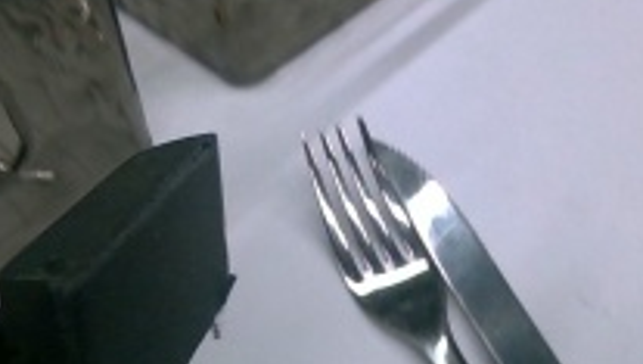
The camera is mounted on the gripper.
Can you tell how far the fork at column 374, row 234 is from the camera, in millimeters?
about 194 mm

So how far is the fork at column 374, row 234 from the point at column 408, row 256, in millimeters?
about 13 mm

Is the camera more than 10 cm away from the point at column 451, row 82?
yep

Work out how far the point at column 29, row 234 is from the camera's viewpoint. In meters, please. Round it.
about 0.19 m

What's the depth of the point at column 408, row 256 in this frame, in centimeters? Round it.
about 19 cm

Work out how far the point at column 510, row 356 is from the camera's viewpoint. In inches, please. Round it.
about 7 in

